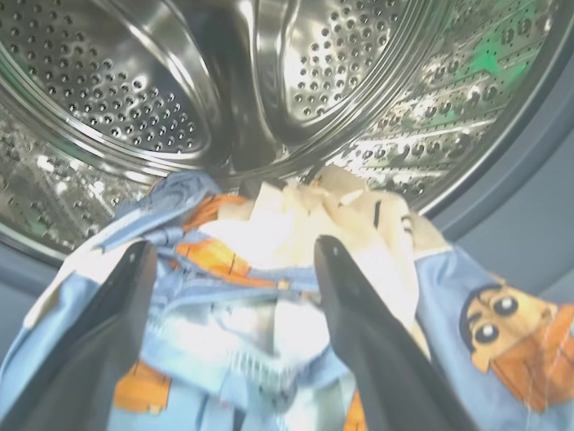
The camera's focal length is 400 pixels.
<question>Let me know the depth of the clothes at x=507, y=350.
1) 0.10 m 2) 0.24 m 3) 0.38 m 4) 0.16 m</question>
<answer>4)</answer>
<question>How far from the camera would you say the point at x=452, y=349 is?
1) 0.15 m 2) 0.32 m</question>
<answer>1)</answer>
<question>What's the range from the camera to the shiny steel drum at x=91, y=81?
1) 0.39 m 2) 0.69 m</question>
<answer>1)</answer>
